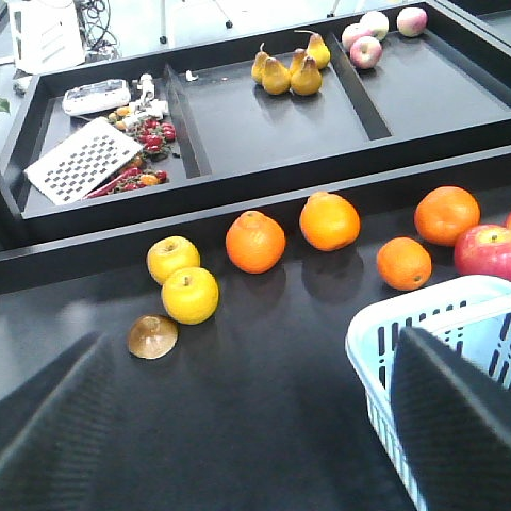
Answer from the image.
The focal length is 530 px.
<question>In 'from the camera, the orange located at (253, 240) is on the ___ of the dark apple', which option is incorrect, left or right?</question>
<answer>right</answer>
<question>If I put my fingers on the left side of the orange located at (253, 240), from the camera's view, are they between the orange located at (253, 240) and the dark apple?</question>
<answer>no</answer>
